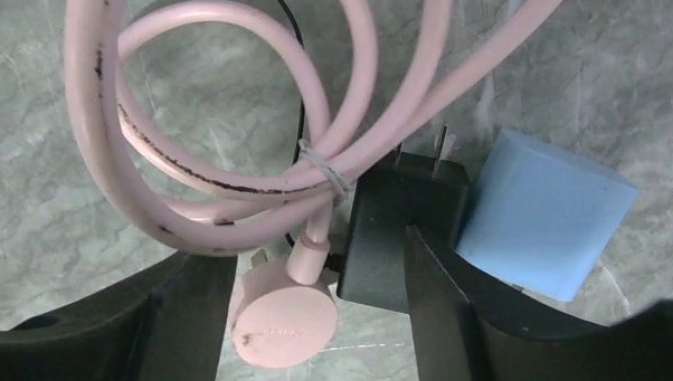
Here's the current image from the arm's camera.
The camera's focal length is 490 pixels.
Seen from the camera, the spot at (585, 0) lies at a depth of 6 inches.
The range from the camera to the spot at (492, 237) is 6 inches.
The real-world distance between the spot at (589, 231) and the spot at (585, 0) is approximately 3 inches.
In camera coordinates, the spot at (285, 262) has a depth of 6 inches.
Going straight from the spot at (285, 262) to the spot at (198, 96) covers 3 inches.
From the viewpoint of this photo, the spot at (198, 96) is 7 inches away.
Measured from the camera, the spot at (31, 24) is 7 inches away.
From where the picture was taken, the spot at (503, 97) is about 6 inches away.
